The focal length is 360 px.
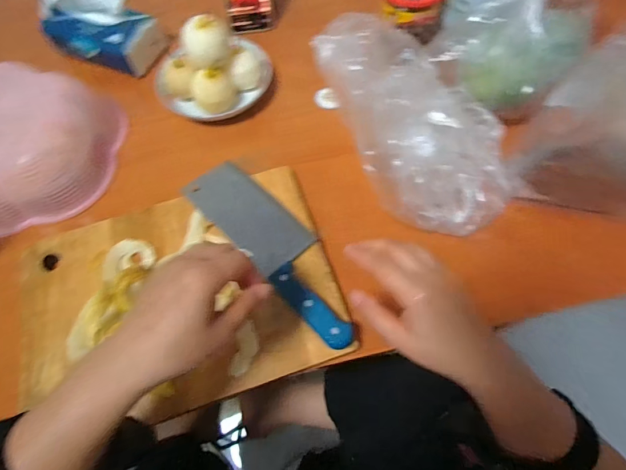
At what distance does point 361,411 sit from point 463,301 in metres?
0.452

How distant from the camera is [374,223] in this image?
0.473 meters

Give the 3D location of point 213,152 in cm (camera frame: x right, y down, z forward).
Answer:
(-14.2, -11.6, 50.1)

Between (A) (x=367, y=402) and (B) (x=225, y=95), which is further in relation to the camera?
(A) (x=367, y=402)

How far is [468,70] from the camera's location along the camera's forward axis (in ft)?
1.483

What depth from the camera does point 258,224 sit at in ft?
1.449

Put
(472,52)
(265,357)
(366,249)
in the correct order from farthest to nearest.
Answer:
(472,52) > (265,357) > (366,249)

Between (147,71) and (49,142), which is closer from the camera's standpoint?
(49,142)

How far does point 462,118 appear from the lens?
43.1 cm

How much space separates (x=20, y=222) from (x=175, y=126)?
0.837ft

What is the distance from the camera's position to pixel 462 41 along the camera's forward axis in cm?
43.3

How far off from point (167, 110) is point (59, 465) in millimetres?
447

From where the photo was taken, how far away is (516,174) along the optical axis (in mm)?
444

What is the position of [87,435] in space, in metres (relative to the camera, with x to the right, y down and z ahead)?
(-0.139, 0.124, 0.212)

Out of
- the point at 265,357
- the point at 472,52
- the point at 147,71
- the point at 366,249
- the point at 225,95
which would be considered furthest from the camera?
the point at 147,71

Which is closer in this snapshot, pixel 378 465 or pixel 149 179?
pixel 149 179

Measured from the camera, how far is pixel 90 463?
225 mm

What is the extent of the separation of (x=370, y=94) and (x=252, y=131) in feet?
0.721

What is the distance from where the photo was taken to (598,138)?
1.410 ft

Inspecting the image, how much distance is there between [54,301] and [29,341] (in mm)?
47

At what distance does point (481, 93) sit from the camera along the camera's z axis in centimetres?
46.4

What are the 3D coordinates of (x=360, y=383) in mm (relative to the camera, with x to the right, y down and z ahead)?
(86, 277, 664)

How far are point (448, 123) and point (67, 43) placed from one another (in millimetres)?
599
